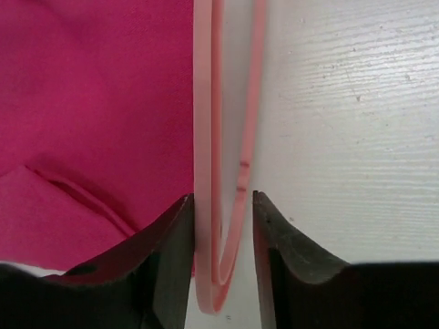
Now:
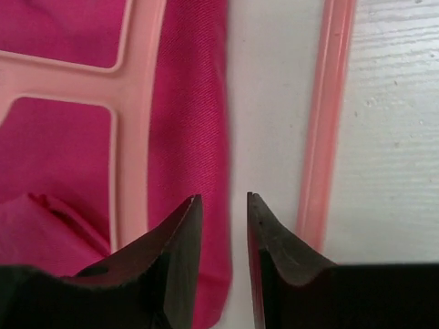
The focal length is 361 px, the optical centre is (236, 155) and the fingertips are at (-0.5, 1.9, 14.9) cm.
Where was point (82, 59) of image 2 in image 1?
[79, 41]
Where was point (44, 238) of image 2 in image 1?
[42, 206]
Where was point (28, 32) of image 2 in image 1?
[24, 21]
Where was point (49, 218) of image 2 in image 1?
[47, 186]
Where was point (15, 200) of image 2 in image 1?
[9, 174]
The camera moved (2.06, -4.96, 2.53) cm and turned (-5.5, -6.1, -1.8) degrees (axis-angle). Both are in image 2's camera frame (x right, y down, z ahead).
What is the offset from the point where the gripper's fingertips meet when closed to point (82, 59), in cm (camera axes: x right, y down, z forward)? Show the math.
In image 1: (79, 41)
Lens distortion: small
With the camera's turn undone = (79, 41) rotated by (5.5, 6.1, 1.8) degrees = (122, 3)
Shift in y = 3 - 59 = -56 px
Pixels from centre = 3 - 155 = -152 px
Depth = (focal length * move down - pixels from centre * move ahead) / shift = (361 * (-4.96) - (-152) * 2.53) / (-56) = (-1790.56 - (-384.56)) / (-56) = -1406 / (-56) = 25.1 cm
Right of the camera = (x - centre x) * depth / focal length = (82 - 236) * 25.1 / 361 = -10.7 cm
Down from the camera = (y - centre y) * depth / focal length = (59 - 155) * 25.1 / 361 = -6.7 cm
Offset = (right, down, depth) - fingertips = (-10.7, -6.7, 25.1) - (-0.5, 1.9, 14.9) = (-10.2, -8.6, 10.2) cm
Between the fingers? no
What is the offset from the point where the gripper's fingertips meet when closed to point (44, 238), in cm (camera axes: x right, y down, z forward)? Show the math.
In image 1: (42, 206)
Lens distortion: small
With the camera's turn undone = (42, 206) rotated by (5.5, 6.1, 1.8) degrees = (89, 164)
Shift in y = 164 - 238 = -74 px
Pixels from centre = 164 - 155 = 9 px
Depth = (focal length * move down - pixels from centre * move ahead) / shift = (361 * (-4.96) - 9 * 2.53) / (-74) = (-1790.56 - 22.77) / (-74) = -1813.33 / (-74) = 24.5 cm
Right of the camera ≈ -13.2 cm
Down from the camera ≈ 5.7 cm
Offset = (right, down, depth) - fingertips = (-13.2, 5.7, 24.5) - (-0.5, 1.9, 14.9) = (-12.7, 3.8, 9.6) cm
Between the fingers? no
